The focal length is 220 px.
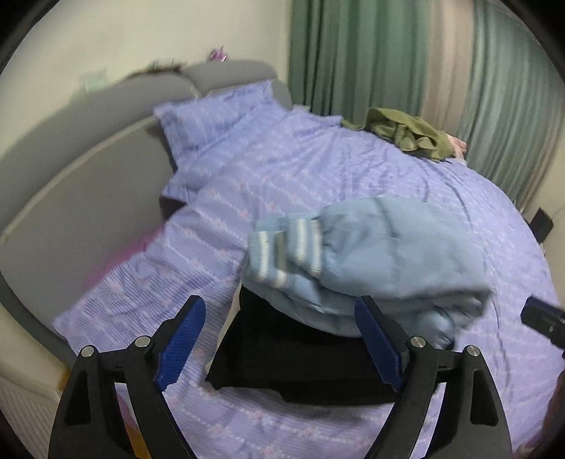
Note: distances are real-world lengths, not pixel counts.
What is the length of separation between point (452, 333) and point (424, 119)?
227.2 cm

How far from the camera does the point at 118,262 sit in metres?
0.45

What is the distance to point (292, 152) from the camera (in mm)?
607

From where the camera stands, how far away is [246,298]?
0.854 ft

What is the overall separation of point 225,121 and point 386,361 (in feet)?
2.61

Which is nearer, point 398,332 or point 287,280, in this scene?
point 398,332

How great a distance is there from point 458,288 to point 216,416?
0.36m

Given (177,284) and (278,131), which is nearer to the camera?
(177,284)

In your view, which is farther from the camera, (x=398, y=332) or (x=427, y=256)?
(x=427, y=256)

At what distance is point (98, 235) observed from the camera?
15.68 inches

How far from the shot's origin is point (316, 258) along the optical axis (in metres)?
0.19

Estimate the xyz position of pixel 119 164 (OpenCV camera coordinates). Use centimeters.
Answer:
(-42.6, -20.1, 44.0)

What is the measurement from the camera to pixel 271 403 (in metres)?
0.26

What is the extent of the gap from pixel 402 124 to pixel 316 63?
1.19m

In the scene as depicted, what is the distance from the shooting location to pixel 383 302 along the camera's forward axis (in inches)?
6.71

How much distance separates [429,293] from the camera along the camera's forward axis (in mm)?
155

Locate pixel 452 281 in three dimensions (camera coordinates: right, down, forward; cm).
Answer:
(15.5, 3.8, 14.8)

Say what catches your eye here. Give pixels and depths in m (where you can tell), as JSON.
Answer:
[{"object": "matching lilac pillow", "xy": [219, 120], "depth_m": 0.646}, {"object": "lilac patterned bedsheet", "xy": [318, 170], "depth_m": 0.619}, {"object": "striped knit cuff", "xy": [307, 247], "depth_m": 0.193}, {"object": "grey padded headboard", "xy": [71, 184]}]
